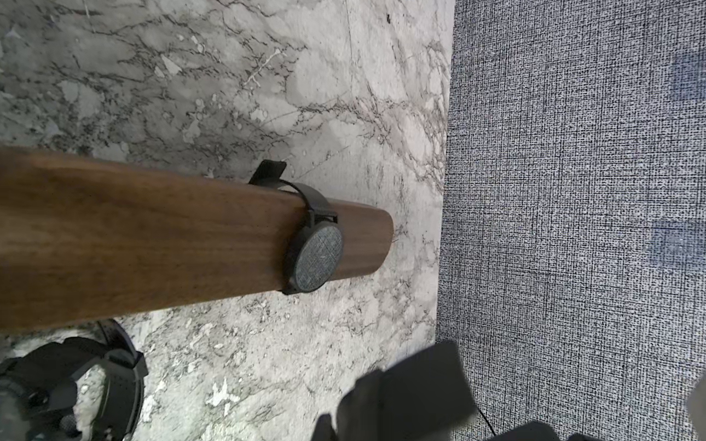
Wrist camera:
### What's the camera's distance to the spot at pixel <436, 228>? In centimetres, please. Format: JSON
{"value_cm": 63.5}

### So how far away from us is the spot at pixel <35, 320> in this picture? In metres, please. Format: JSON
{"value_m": 0.098}

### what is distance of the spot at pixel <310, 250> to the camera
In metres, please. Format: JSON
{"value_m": 0.186}

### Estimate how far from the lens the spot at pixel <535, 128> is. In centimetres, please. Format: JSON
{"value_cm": 66.1}

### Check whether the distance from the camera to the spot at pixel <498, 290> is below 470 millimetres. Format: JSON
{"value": false}

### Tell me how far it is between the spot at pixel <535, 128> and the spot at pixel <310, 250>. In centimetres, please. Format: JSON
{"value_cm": 60.6}

